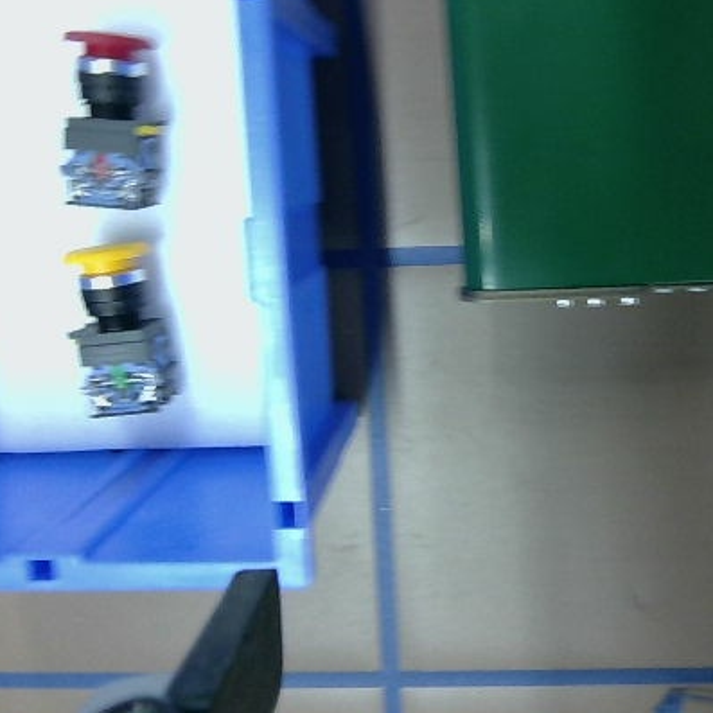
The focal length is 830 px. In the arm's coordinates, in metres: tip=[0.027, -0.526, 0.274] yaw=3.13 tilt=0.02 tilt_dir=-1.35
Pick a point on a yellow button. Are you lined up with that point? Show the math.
Yellow button: pixel (110, 259)
Spot straight below the gripper: (507, 345)
Error right in the image ≈ -0.181 m
Error up in the image ≈ 0.053 m
Image right, in the arm's axes = (cos(yaw), sin(yaw)) = (cos(3.13), sin(3.13)) = (-1.000, 0.012)
Image up, in the arm's axes = (-sin(yaw), cos(yaw)) = (-0.012, -1.000)
Move = error right × image right + error up × image up = -0.181 × (-1.000, 0.012) + 0.053 × (-0.012, -1.000) = (0.180, -0.055) m
New position = tip + move = (0.027, -0.526) + (0.180, -0.055) = (0.207, -0.581) m
Distance to move = √(0.180² + (-0.055)²) = 0.188 m
Lined up (within 0.02 m)? 0.188 ≥ 0.02, so no
